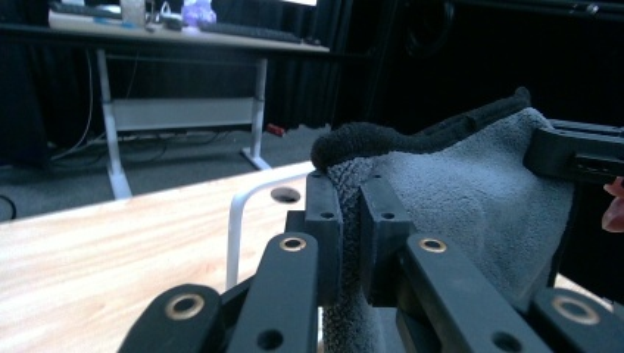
(1) What's the depth of the spot at x=355, y=211 in this frame? Answer in a sentence.
Solution: The spot at x=355, y=211 appears at a camera distance of 0.09 meters.
(2) Checking: how far is the spot at x=220, y=43 from the spot at x=402, y=53? Answer in a sentence.
Solution: The actual distance between the spot at x=220, y=43 and the spot at x=402, y=53 is close to 0.84 meters.
(3) Is the separation between the spot at x=402, y=53 and the camera under 2 meters?
Solution: yes
